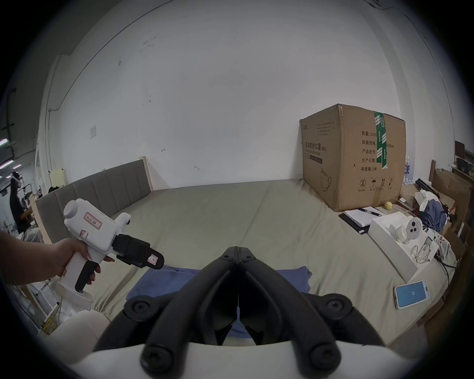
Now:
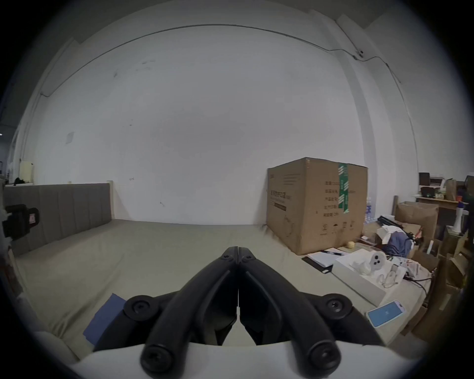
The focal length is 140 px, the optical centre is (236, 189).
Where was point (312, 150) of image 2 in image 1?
[346, 99]
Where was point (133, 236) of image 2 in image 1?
[171, 203]
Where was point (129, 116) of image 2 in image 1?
[146, 94]
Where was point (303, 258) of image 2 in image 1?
[340, 215]
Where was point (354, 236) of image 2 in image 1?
[392, 196]
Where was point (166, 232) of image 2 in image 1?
[202, 194]
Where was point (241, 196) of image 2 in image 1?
[275, 151]
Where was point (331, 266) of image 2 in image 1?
[368, 226]
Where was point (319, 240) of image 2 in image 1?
[356, 196]
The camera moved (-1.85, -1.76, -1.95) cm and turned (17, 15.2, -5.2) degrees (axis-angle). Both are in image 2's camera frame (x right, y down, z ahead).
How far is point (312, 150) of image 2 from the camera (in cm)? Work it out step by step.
In image 1: (346, 99)
Lens distortion: too large to triangulate
Depth by eye ≈ 125.7 cm
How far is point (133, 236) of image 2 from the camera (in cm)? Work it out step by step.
In image 1: (171, 203)
Lens distortion: too large to triangulate
Depth by eye ≈ 72.3 cm
